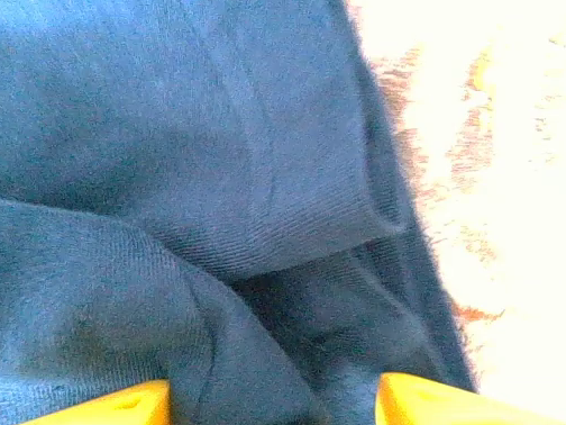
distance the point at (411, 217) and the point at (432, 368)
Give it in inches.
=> around 1.3 inches
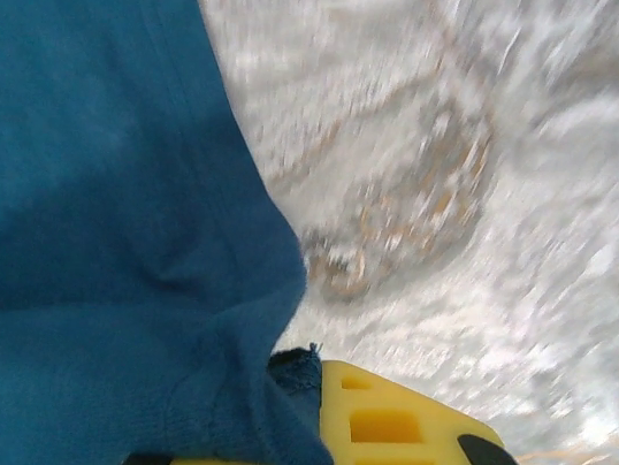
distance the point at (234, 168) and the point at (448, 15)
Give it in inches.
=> around 4.7 inches
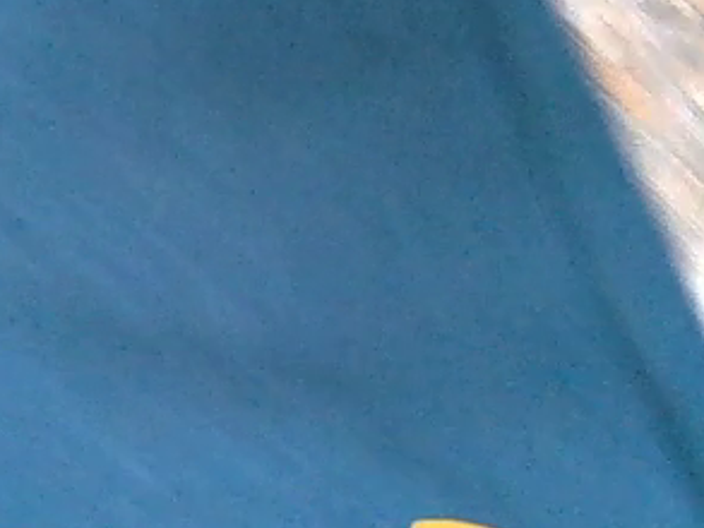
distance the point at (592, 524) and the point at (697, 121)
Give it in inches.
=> around 2.5 inches
